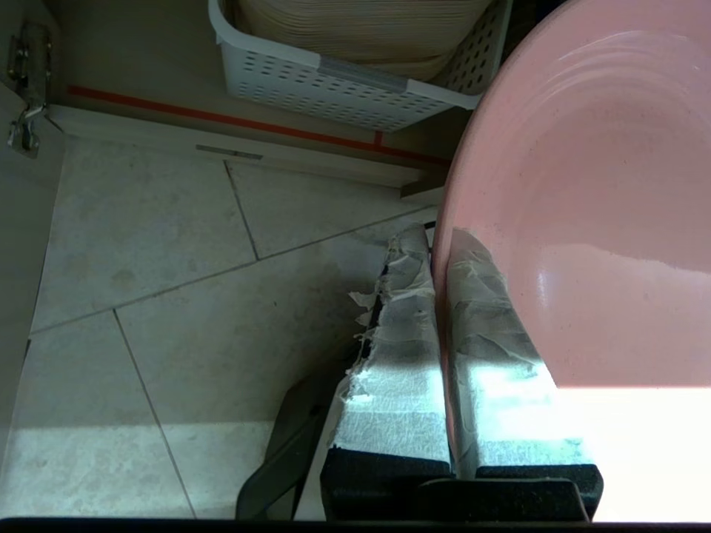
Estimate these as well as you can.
- Can you measure the dish located at x=646, y=223 to pixel x=523, y=177? Answer in cm.
- 5.6 cm
- What's the depth to the dish located at x=646, y=223? Answer in cm.
- 16.1 cm
- Is pixel x=115, y=356 nearer than 30 cm to the camera or not? Write 1 for yes and 0 for no.
- 0
- Would you say pixel x=595, y=140 is behind pixel x=315, y=147, depth-wise, from the camera's view? Write 1 for yes and 0 for no.
- 0
- Depth of pixel x=77, y=445 from the viewer? Answer in cm.
- 60.6 cm
